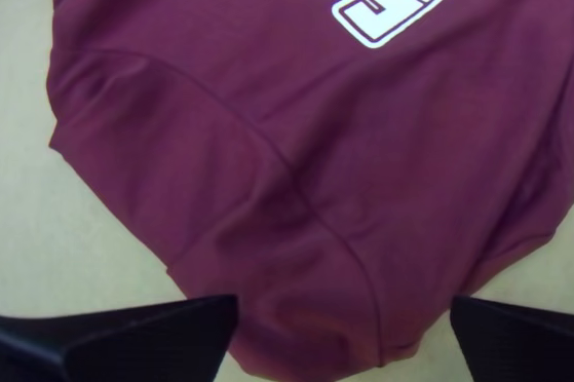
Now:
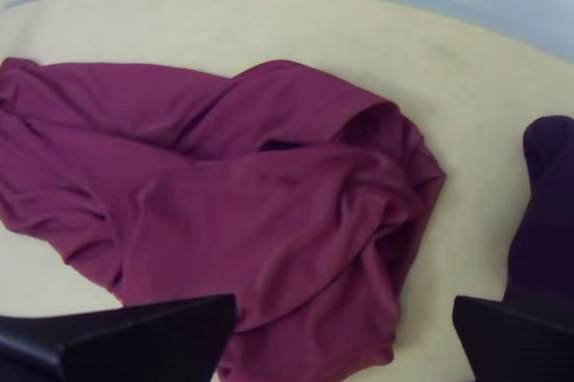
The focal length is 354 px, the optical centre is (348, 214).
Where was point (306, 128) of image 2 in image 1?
out of view
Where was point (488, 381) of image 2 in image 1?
on the gripper
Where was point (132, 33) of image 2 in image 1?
out of view
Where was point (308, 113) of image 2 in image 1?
out of view
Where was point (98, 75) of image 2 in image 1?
out of view
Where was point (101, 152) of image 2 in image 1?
out of view
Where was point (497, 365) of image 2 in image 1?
on the gripper
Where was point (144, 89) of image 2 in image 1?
out of view
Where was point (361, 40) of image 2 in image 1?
out of view
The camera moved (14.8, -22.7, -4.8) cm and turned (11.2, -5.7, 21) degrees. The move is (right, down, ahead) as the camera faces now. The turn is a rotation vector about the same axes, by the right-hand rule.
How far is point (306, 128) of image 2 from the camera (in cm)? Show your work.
Same point in image 1: out of view, so can't triangulate
Depth: about 19.9 cm
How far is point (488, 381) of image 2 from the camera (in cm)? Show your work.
Same point in image 1: it moves with the camera, so can't triangulate
Depth: about 8.4 cm
